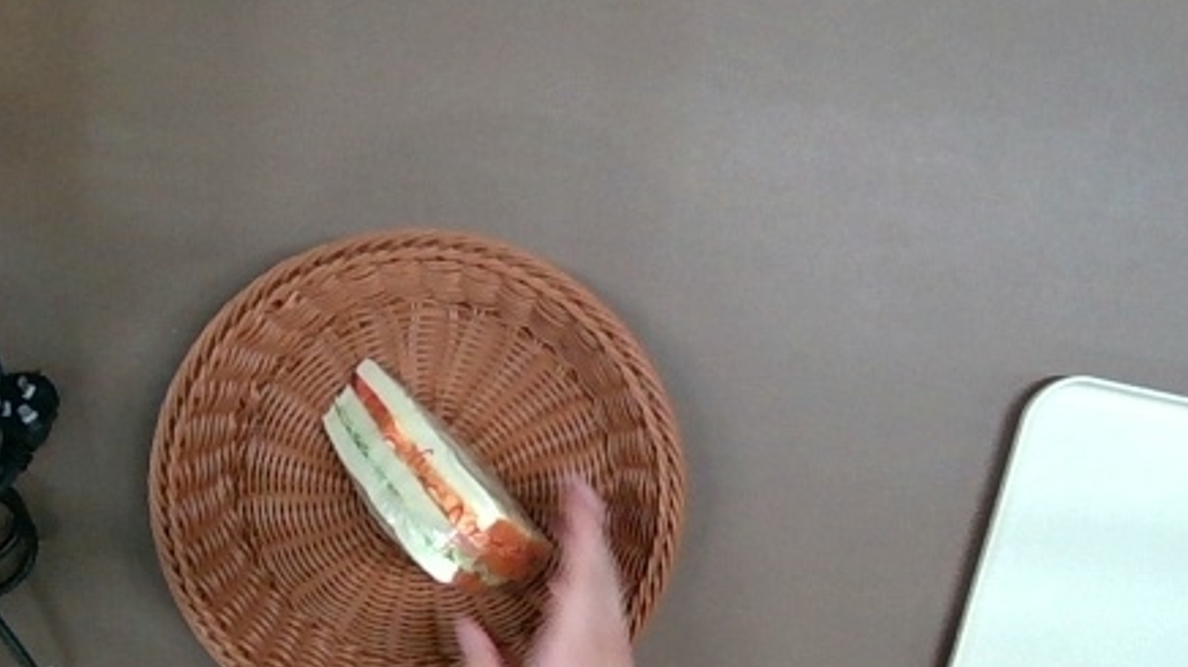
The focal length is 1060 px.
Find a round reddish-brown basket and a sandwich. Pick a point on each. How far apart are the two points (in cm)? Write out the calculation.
Round reddish-brown basket: at (290, 583), depth ≈ 63.2 cm
Sandwich: at (442, 507), depth ≈ 52.7 cm
Offset across the image ≈ 11.4 cm
Depth offset = 63.2 − 52.7 = 10.5 cm
Total distance = √(offset across the image² + depth offset²) = √(11.4² + 10.5²) = 15.5 cm
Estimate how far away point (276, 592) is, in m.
0.630
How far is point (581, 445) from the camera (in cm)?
62.2
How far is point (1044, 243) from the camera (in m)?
0.622
